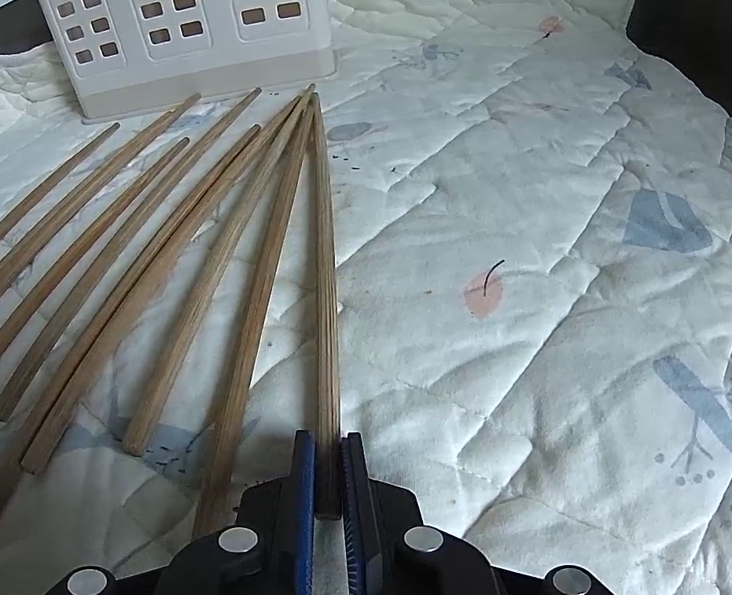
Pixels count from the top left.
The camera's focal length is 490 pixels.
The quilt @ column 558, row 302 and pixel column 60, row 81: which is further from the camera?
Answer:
pixel column 60, row 81
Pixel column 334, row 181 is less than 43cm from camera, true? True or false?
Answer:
true
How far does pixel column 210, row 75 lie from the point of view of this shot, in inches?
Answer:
11.0in
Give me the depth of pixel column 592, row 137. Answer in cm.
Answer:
22.8cm
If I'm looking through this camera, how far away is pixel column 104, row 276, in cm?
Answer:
18.0cm
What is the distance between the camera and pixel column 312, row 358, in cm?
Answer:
14.7cm
